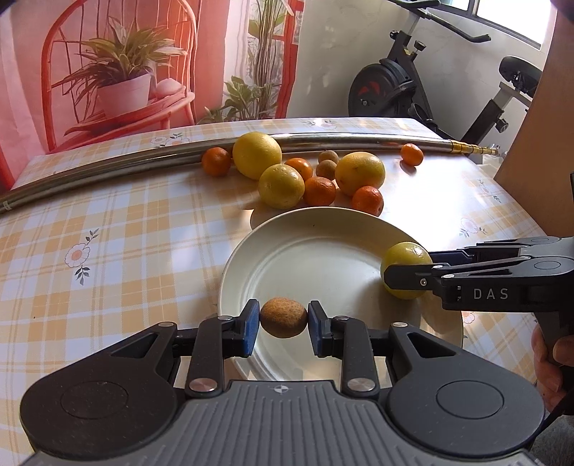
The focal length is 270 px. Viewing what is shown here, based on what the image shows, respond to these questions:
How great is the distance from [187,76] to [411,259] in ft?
2.322

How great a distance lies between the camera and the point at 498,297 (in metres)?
0.101

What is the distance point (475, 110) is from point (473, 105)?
27 millimetres

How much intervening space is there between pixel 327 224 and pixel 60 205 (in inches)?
12.91

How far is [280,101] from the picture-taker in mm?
988

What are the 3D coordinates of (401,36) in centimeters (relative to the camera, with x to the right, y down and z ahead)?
(55.8, -96.3, 87.8)

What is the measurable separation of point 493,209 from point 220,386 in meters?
0.495

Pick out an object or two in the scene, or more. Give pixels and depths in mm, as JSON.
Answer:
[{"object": "long steel pole", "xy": [144, 161], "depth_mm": 294}, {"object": "cream plate", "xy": [309, 251], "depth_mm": 243}, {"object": "checked tablecloth", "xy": [108, 233], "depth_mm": 237}, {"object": "small brown fuzzy fruit", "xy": [283, 317], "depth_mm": 136}, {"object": "exercise bike", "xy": [413, 93], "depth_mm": 970}]

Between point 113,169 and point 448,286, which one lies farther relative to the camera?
point 113,169

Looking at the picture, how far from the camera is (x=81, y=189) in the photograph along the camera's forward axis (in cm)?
27.7

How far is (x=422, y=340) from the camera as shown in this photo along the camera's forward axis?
0.265 feet

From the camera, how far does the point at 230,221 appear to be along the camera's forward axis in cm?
26.8

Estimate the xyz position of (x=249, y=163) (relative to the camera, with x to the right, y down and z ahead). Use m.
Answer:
(-0.035, -0.088, 0.288)

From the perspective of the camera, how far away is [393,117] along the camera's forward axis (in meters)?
1.104

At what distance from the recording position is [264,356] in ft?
0.573

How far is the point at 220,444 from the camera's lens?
0.134 feet

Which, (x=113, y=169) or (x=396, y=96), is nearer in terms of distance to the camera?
(x=113, y=169)

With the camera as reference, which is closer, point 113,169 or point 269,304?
point 269,304
